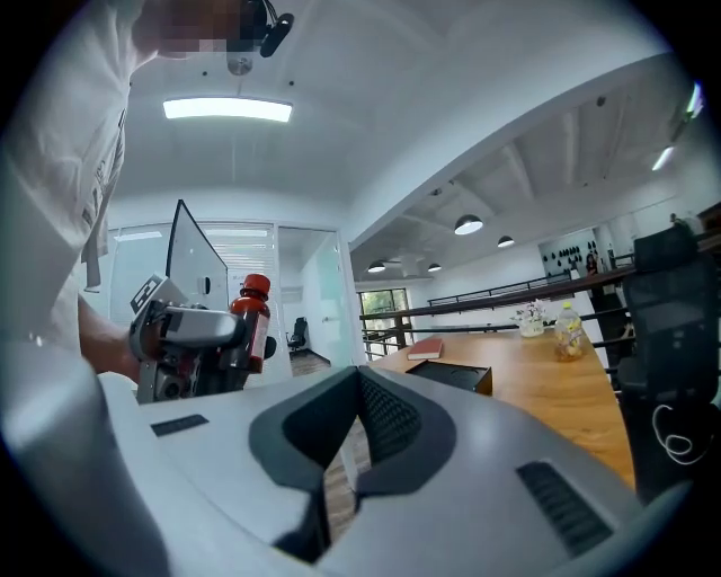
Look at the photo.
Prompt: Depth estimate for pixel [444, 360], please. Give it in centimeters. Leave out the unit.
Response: 73.4

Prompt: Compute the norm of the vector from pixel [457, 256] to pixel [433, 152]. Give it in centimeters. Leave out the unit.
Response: 591.4

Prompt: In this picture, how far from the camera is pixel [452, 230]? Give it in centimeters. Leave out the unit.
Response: 564.8

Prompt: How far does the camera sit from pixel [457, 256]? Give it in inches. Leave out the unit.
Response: 248.1

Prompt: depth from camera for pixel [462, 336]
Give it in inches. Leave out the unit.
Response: 41.7

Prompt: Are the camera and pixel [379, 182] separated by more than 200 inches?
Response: no

